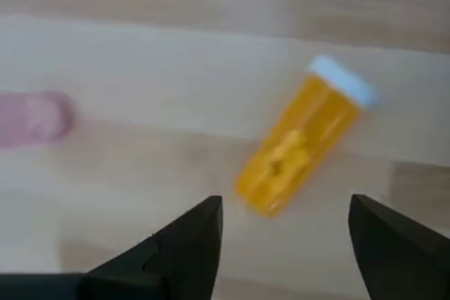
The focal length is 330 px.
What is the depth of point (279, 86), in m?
0.14
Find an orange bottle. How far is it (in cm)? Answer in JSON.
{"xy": [302, 136], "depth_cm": 13.4}
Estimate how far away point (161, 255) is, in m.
0.07
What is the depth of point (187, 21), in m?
0.14
